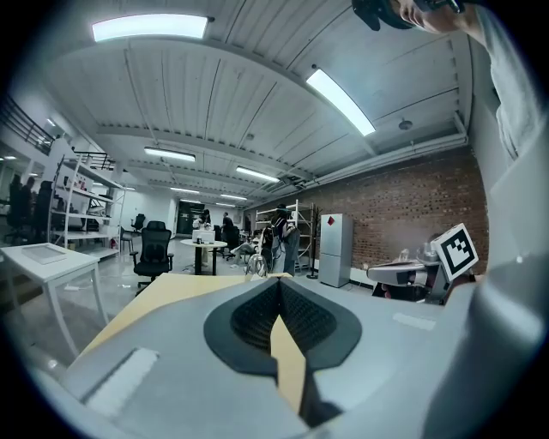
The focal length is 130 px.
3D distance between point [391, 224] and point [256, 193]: 4.78 m
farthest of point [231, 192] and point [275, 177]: point [231, 192]
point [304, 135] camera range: 2.19 m
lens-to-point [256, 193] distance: 5.51 m
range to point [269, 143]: 2.50 m
